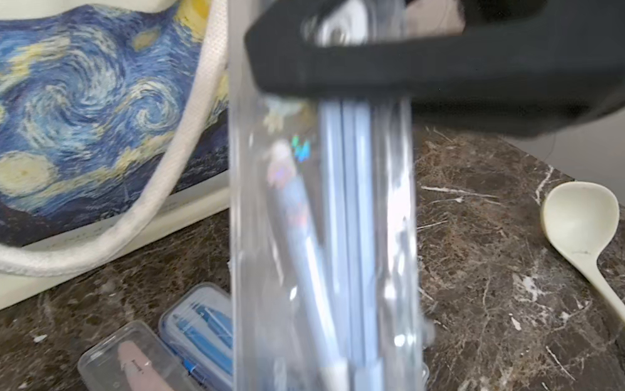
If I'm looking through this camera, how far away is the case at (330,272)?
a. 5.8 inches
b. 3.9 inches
b
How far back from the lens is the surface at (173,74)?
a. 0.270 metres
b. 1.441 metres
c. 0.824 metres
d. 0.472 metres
a
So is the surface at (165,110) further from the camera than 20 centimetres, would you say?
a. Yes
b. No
a
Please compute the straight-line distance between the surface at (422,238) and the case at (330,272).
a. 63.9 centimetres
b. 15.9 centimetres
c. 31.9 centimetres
c
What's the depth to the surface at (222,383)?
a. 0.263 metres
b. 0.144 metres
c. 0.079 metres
a
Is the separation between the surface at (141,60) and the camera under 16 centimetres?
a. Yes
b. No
b
